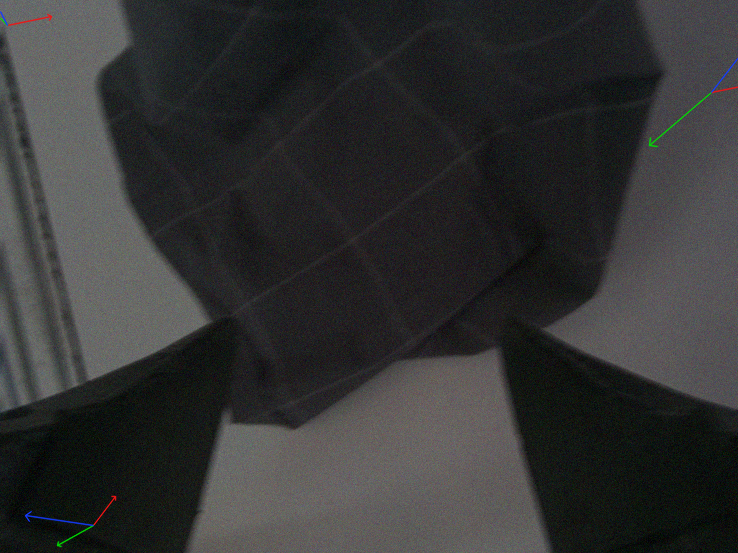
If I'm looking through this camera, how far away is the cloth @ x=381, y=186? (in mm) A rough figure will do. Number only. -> 332
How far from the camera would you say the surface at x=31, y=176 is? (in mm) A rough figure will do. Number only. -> 360
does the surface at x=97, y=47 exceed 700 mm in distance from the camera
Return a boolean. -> False
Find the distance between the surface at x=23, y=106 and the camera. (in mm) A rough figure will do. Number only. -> 356
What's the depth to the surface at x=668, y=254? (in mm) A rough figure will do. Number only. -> 339
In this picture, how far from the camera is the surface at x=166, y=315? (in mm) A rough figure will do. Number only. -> 363
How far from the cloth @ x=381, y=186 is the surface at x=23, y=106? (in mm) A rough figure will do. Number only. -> 294
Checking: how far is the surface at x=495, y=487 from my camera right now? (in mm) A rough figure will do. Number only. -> 360
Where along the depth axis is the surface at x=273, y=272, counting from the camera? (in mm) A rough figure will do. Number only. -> 337
